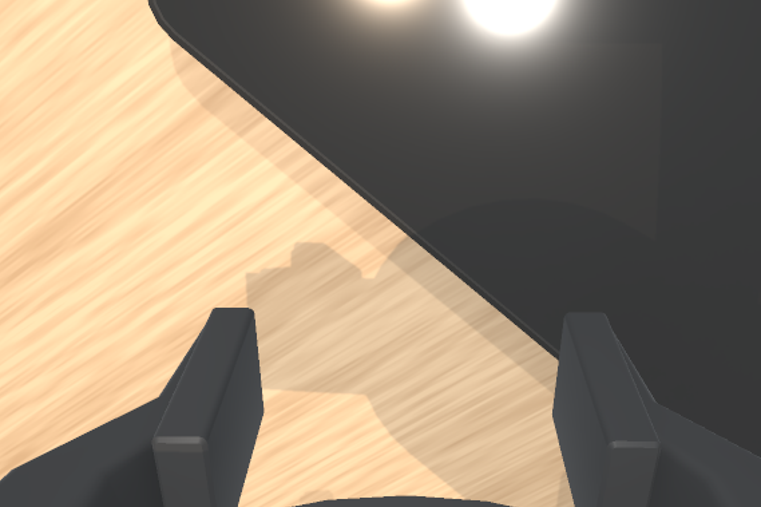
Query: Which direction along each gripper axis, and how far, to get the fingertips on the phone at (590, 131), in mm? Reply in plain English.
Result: In the end effector's own frame, reaching the phone at (590, 131) takes a move of 28 millimetres to the right, 29 millimetres up and 21 millimetres forward.
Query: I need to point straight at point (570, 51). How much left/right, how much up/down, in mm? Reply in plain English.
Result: Lining the jaws up with point (570, 51) requires a translation of 24 millimetres to the right and 41 millimetres up.
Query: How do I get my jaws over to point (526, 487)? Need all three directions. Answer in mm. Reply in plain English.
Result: Using the gripper's own axes, the move from the fingertips to point (526, 487) is 23 millimetres to the right, 46 millimetres down and 22 millimetres forward.
